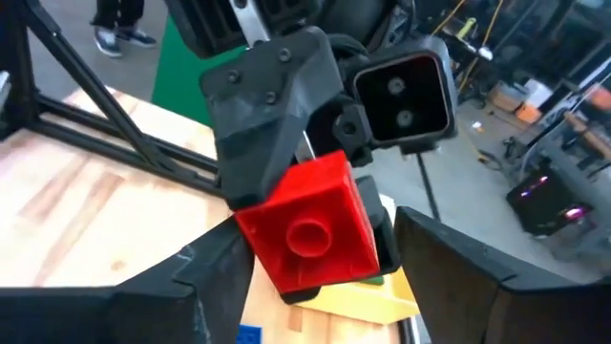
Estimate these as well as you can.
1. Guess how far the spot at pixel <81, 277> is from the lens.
Maybe 16.0 in.
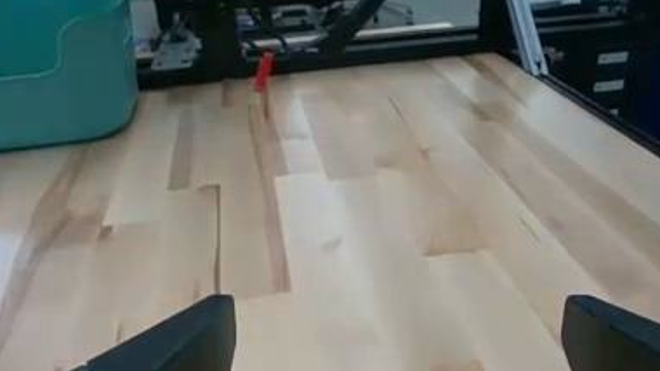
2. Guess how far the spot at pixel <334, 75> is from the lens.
Maybe 28.1 in.
